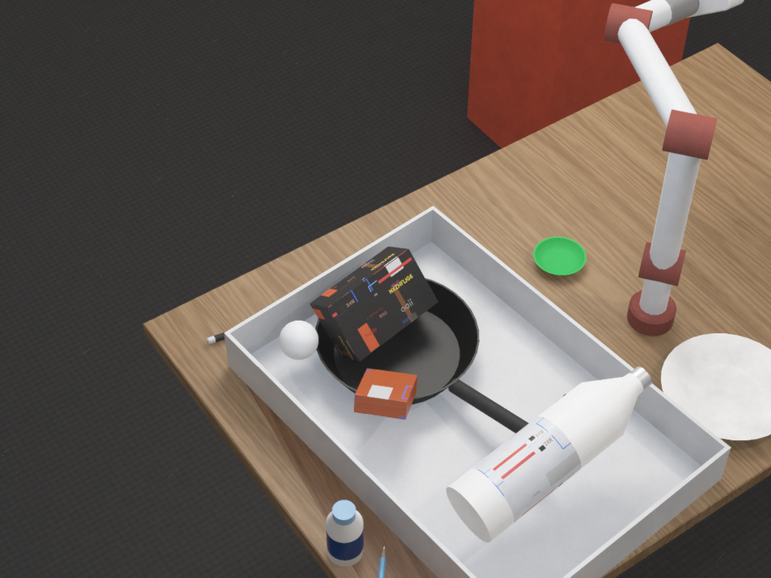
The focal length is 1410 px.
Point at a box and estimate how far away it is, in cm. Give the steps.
Position in the image: (385, 393)
Endpoints: (357, 389), (413, 397)
Apparent size = √((413 − 357)² + (397 − 389)²) = 57 px
Physical size ≈ 7.8 cm
Distance from the camera = focal length × physical size / apparent size = 1410 × 7.8 / 57 = 192.9 cm
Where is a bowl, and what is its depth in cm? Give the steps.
Position in the image: (559, 256)
Endpoints: (533, 255), (586, 255)
Apparent size = 586 − 533 = 53 px
Physical size ≈ 8.2 cm
Distance from the camera = focal length × physical size / apparent size = 1410 × 8.2 / 53 = 218.2 cm
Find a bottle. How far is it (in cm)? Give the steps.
Position in the image: (345, 534)
Endpoints: (326, 533), (363, 533)
Apparent size = 363 − 326 = 37 px
Physical size ≈ 4.7 cm
Distance from the camera = focal length × physical size / apparent size = 1410 × 4.7 / 37 = 179.1 cm
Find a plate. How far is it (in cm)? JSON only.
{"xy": [722, 384], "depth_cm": 204.6}
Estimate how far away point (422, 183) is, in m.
3.240
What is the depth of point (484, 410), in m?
1.953
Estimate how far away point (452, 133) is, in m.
3.354
